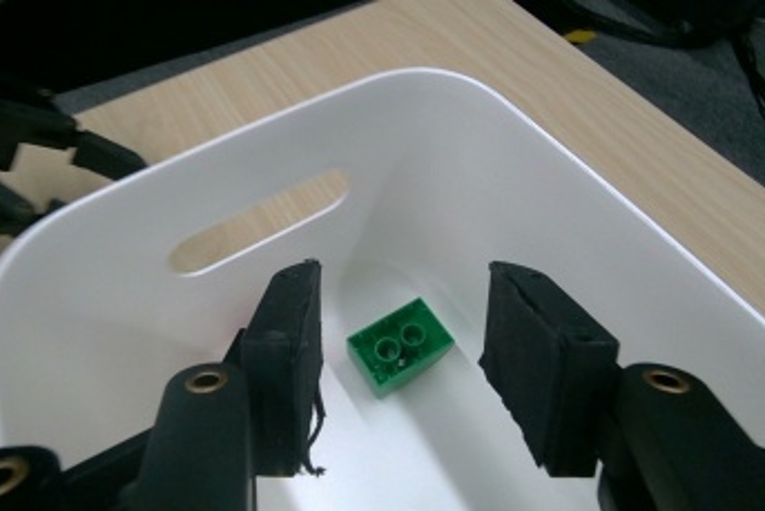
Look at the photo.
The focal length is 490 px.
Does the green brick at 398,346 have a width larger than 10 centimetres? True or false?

false

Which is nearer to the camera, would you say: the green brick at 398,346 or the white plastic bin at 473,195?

the white plastic bin

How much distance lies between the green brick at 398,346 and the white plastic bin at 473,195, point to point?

~8.8 centimetres

